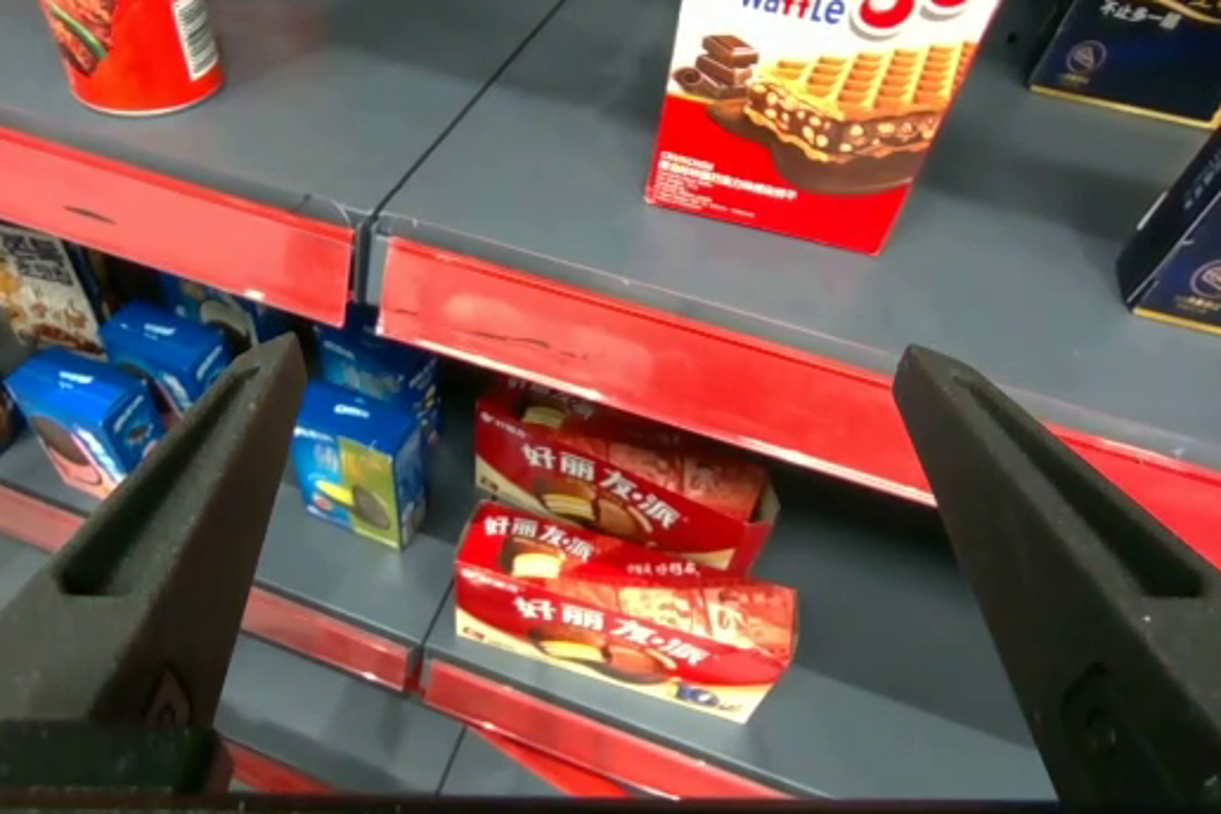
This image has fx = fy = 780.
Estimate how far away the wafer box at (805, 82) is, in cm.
27.3
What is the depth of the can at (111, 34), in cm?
32.5
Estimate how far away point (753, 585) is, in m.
0.543
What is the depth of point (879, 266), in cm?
31.4
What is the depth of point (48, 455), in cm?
70.2
